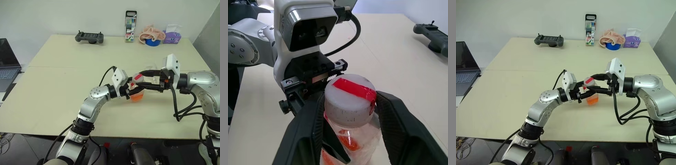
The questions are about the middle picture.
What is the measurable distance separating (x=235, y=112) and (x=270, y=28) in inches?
7.53

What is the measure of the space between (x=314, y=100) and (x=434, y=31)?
0.645 metres

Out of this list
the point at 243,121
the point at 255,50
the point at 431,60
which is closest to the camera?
the point at 255,50

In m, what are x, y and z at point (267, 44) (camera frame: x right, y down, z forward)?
(-0.097, -0.055, 0.190)

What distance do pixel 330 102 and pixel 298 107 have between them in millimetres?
43

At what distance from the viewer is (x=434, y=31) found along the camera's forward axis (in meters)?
0.537

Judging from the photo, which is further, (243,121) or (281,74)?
(243,121)

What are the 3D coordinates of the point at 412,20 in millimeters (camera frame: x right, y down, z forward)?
(424, -349, 744)

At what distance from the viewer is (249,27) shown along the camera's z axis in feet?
0.649

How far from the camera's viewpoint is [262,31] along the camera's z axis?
197 millimetres

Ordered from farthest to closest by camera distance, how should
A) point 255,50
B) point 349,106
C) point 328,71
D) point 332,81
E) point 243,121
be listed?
point 243,121
point 255,50
point 328,71
point 332,81
point 349,106

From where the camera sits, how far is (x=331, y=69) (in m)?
0.148

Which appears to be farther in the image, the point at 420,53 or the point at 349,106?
the point at 420,53

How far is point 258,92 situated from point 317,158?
0.968 ft

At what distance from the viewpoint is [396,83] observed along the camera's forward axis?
37.4 centimetres

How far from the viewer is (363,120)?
0.092m

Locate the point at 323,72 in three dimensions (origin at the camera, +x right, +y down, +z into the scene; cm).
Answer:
(-1.3, -1.0, 14.2)

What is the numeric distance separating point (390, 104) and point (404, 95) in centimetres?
30.7

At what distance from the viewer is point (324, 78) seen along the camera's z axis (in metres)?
0.148

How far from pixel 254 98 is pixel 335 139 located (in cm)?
26.4

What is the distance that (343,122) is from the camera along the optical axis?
0.302ft

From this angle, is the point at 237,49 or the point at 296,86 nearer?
the point at 296,86

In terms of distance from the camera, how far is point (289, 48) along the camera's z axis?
11.7cm
